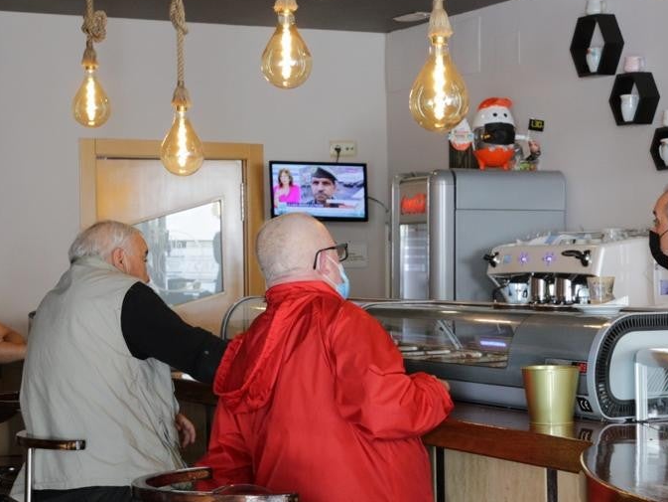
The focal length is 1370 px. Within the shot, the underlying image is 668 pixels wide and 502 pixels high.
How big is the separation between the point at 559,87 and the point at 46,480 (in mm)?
3786

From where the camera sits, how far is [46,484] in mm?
3934

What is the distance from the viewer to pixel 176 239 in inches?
315

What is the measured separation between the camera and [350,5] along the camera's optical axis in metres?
7.39

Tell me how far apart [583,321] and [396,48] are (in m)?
5.28

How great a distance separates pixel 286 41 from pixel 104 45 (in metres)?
3.48

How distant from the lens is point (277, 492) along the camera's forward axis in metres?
2.78

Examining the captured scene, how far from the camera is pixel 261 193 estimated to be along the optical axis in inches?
320

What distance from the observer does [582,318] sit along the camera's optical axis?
318cm

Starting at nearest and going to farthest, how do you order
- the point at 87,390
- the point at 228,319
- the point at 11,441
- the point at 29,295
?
1. the point at 87,390
2. the point at 228,319
3. the point at 11,441
4. the point at 29,295

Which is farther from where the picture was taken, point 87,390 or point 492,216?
point 492,216

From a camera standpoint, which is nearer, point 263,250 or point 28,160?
point 263,250

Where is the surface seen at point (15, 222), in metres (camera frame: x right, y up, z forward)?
(-1.72, 0.16, 7.51)

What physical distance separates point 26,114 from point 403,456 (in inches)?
197

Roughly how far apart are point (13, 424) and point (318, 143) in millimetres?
3016

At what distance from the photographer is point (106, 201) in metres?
7.78

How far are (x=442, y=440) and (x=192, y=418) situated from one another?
5.96 feet

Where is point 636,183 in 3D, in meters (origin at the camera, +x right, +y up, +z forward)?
(1.41, 0.31, 6.32)

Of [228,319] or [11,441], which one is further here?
[11,441]

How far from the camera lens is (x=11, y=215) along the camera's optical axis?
7505 millimetres

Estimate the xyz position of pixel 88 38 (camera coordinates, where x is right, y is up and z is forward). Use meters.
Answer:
(-1.11, 0.96, 6.28)

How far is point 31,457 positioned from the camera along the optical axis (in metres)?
3.90

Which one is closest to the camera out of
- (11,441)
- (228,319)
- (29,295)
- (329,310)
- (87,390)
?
(329,310)
